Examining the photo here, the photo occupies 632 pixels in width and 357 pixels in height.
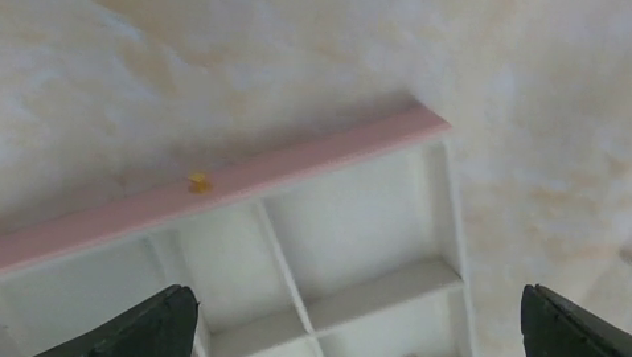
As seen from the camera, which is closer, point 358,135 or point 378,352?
point 358,135

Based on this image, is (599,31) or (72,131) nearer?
(72,131)

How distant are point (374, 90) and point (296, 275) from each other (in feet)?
0.32

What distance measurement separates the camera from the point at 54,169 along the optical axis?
245 mm

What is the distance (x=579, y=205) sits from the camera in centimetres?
31.8

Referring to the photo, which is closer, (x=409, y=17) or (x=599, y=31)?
(x=409, y=17)

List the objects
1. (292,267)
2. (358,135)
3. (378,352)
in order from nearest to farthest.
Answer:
1. (358,135)
2. (292,267)
3. (378,352)

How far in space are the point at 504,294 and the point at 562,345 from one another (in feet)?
0.75

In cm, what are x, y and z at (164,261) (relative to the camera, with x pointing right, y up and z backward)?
(-6.9, -3.9, -26.6)

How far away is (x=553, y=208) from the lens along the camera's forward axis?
0.31 meters

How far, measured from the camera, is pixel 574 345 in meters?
0.11

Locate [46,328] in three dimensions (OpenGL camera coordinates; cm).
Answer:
(-12.3, -7.0, -26.6)

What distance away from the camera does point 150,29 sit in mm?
233

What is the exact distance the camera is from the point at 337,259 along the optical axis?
289 mm

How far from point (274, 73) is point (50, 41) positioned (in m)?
0.09

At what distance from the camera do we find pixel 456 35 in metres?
0.26

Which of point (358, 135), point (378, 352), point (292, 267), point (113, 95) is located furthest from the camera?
point (378, 352)

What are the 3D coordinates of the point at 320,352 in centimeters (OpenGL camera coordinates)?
(0.3, -8.7, -28.0)

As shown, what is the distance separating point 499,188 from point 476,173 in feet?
0.06

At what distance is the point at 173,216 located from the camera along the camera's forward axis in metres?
0.23

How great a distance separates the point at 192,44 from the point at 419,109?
0.10 meters

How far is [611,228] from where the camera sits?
330 millimetres

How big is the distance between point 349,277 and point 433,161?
2.92 inches
